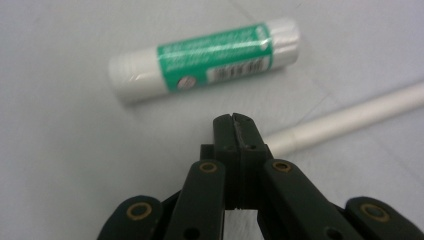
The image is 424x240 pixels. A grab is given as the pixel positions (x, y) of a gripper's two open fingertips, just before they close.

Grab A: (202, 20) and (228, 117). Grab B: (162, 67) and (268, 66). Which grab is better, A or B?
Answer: A

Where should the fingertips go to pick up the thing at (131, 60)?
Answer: [[197, 34], [215, 106]]

